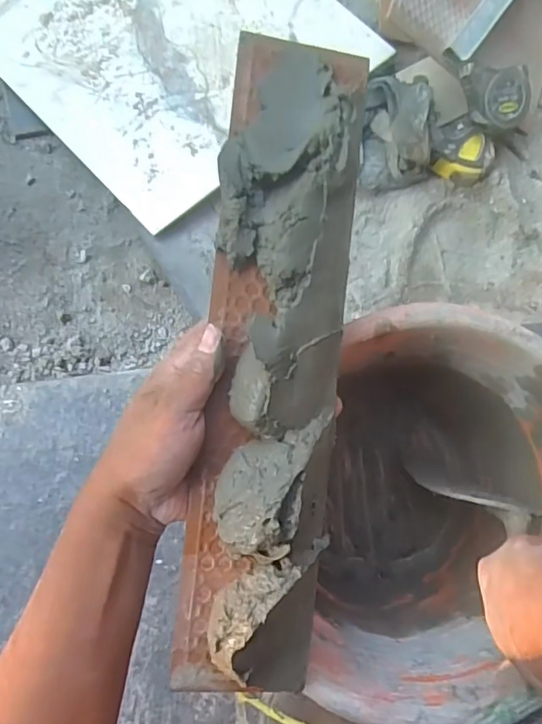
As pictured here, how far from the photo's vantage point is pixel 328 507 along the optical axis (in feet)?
1.752

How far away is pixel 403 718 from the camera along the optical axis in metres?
0.334

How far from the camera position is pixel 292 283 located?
12.17 inches

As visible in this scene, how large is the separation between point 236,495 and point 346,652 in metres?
0.177

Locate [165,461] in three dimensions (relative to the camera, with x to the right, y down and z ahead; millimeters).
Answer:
(-57, 53, 284)

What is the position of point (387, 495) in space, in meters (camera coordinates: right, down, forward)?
(0.119, 0.136, 0.540)

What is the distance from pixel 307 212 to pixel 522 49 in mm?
610

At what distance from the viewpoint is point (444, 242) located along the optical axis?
668 mm

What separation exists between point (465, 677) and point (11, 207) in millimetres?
649

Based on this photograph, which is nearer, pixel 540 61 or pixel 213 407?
pixel 213 407

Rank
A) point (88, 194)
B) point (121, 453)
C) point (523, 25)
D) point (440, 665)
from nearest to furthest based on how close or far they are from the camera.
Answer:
point (121, 453) < point (440, 665) < point (88, 194) < point (523, 25)

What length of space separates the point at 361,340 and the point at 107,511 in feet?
0.643

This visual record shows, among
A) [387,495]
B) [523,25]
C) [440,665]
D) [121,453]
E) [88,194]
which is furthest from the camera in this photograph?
[523,25]

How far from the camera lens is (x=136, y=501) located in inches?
11.70

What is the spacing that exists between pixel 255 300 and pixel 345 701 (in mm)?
259

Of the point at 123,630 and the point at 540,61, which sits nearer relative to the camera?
the point at 123,630

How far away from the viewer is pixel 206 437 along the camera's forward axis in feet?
1.037

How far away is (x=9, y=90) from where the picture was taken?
0.643 meters

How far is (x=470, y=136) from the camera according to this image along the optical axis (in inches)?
25.32

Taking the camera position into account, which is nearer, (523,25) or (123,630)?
(123,630)

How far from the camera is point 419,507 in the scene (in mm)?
537

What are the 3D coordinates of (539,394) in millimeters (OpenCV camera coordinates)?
(202, 25, 397)

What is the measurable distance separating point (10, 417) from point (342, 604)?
1.208ft
